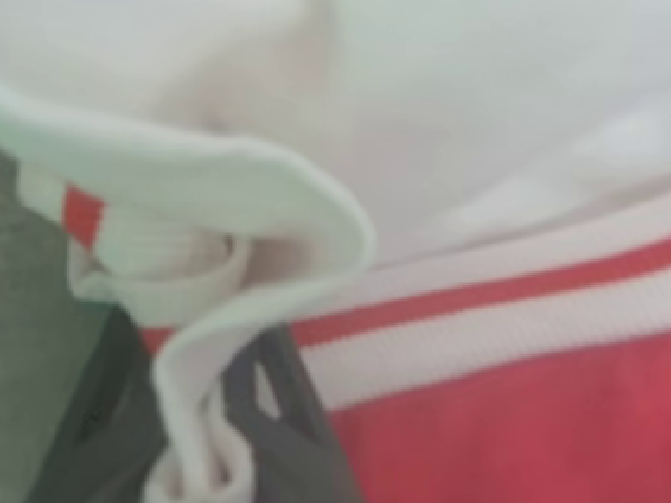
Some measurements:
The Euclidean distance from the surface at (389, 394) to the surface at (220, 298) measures 3 cm.
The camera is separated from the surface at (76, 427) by 8 cm.
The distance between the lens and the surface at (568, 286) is 11 cm.
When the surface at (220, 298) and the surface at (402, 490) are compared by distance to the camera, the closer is the surface at (220, 298).
